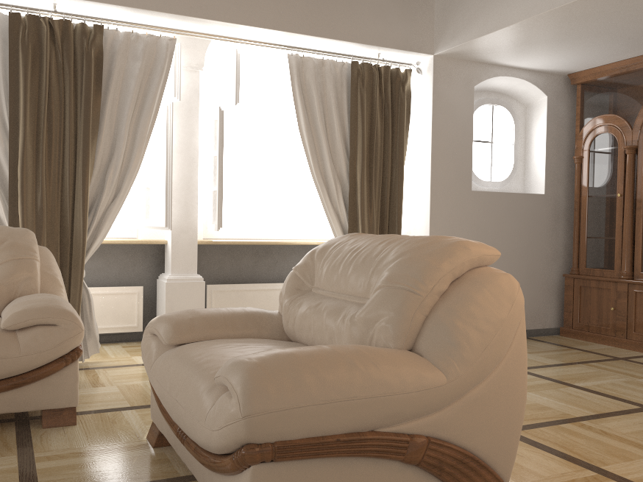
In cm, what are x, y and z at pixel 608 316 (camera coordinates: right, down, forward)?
(235, 61, 537)

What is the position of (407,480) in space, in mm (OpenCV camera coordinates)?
(252, 698, 1899)

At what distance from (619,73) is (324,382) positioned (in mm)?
4633

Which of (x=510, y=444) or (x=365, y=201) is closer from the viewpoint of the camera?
(x=510, y=444)

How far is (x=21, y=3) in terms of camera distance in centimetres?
410

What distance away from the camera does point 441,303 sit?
2.10m

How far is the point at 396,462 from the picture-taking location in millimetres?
1886

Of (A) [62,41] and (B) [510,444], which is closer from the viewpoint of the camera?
(B) [510,444]

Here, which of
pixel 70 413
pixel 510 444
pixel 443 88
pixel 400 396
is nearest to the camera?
pixel 400 396

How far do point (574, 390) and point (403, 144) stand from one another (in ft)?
7.50

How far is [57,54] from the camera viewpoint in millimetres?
4084

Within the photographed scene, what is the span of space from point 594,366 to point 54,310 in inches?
138

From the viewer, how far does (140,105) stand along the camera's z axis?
4.41 metres

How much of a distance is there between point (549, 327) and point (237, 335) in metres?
3.99

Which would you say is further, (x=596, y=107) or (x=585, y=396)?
(x=596, y=107)

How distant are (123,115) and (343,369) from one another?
308 cm

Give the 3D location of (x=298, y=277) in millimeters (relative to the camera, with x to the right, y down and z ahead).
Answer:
(-99, 156, 2765)

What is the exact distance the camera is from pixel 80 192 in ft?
13.5

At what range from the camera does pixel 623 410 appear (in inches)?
134

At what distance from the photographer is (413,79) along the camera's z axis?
17.9ft

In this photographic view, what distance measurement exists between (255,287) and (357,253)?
3.03m

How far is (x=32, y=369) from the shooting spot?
2.85 meters

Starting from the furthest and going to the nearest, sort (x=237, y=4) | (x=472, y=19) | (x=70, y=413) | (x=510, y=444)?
(x=472, y=19), (x=237, y=4), (x=70, y=413), (x=510, y=444)
